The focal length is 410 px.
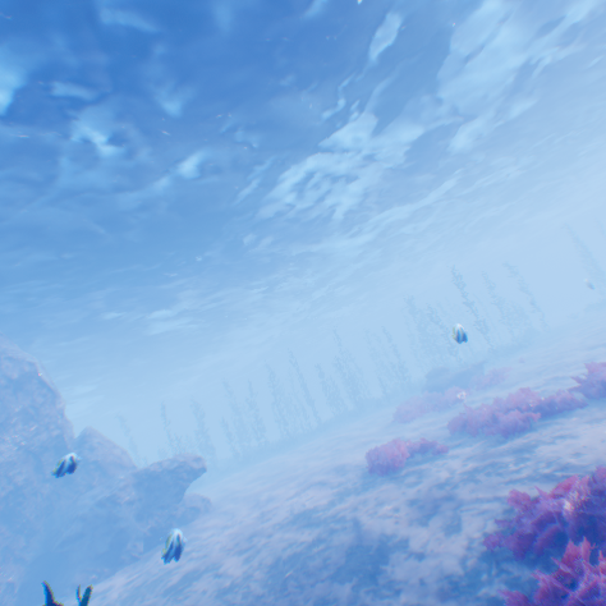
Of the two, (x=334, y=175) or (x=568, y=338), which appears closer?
(x=334, y=175)

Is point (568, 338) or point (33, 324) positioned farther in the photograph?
point (568, 338)

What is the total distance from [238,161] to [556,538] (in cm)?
1548

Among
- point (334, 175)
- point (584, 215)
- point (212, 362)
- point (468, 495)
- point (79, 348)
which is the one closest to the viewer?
point (468, 495)

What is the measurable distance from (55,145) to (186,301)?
18017mm

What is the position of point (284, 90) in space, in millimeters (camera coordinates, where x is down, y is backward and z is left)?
(-7261, -13903, 618)

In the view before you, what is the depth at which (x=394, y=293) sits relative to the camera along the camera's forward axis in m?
64.3

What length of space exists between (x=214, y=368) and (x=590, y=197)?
58.3 meters

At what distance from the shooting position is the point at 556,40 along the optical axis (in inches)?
681

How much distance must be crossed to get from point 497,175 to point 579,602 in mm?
31610

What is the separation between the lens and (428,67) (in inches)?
618

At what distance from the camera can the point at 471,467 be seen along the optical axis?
31.9 feet

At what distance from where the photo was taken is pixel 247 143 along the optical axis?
15.8 meters

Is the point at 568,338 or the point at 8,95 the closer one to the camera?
the point at 8,95

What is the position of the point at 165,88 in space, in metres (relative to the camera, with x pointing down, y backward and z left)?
(-6.28, -12.02, 4.01)

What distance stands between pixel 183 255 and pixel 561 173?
1383 inches

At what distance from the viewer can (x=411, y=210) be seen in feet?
100

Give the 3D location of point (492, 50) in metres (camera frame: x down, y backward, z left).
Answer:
(-10.18, -16.27, -7.66)

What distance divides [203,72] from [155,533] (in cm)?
1686

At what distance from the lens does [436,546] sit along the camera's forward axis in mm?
7203

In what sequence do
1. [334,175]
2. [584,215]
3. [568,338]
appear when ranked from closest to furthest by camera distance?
[334,175] < [568,338] < [584,215]

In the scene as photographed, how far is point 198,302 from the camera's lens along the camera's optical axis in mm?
31177

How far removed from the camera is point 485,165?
91.4 ft
